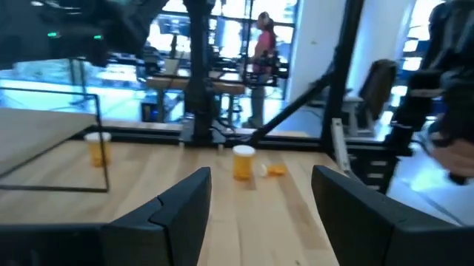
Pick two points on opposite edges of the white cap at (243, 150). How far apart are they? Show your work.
Physical size ≈ 4.7 cm
Opposite edges: (232, 150), (255, 150)
Apparent size = 255 − 232 = 23 px
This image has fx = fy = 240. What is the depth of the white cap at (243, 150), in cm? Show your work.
Distance = focal length × physical size ÷ apparent size = 240 × 4.7 ÷ 23 = 49.0 cm
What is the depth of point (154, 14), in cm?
41.8
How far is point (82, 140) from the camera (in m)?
0.644
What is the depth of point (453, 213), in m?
1.965
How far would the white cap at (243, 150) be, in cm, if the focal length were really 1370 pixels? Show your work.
Distance = focal length × physical size ÷ apparent size = 1370 × 4.7 ÷ 23 = 280.0 cm
